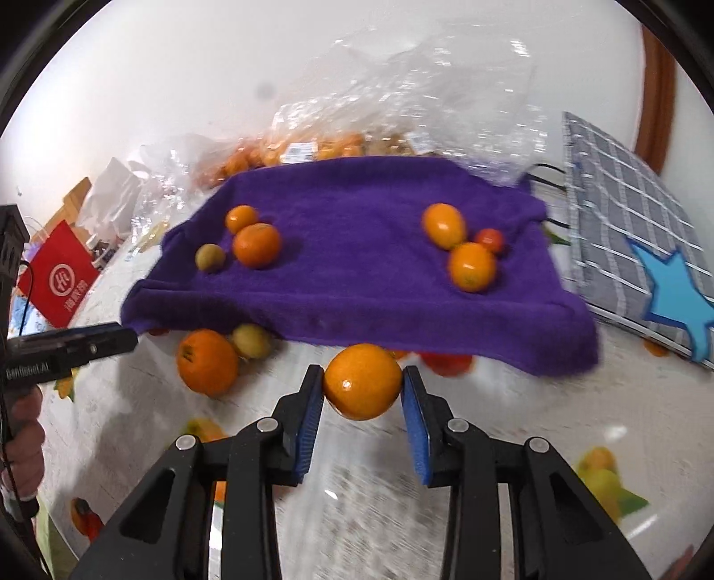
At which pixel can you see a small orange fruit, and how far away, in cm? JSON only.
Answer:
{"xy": [363, 382], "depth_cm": 10.3}

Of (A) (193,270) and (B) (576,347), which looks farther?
(A) (193,270)

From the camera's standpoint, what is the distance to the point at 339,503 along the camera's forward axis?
4.43 inches

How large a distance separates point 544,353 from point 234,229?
0.277 meters

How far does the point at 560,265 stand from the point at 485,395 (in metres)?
0.144

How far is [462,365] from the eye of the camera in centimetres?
15.5

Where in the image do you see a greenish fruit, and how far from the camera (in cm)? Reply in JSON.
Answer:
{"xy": [210, 257], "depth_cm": 21.9}

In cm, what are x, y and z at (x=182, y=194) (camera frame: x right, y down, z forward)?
(-26.9, -16.3, 32.6)

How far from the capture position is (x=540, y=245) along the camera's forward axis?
0.542ft

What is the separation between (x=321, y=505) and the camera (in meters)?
0.112

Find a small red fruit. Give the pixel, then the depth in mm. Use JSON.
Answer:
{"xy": [490, 240], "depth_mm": 188}

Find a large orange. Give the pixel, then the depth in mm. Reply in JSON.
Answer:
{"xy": [206, 362], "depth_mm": 141}

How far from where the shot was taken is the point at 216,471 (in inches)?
2.44

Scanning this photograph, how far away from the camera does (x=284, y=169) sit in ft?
0.960

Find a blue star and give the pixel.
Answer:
(638, 249)

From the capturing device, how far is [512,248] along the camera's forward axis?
19.6cm

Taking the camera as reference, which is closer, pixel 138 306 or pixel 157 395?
pixel 157 395

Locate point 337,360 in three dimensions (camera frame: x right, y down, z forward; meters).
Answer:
(-0.010, 0.024, 0.112)

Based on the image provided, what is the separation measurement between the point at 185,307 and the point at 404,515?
19.5cm

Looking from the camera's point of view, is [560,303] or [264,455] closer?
[264,455]

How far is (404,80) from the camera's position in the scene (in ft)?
0.900

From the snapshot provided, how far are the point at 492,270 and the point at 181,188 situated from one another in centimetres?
42.0

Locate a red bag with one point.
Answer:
[58,272]
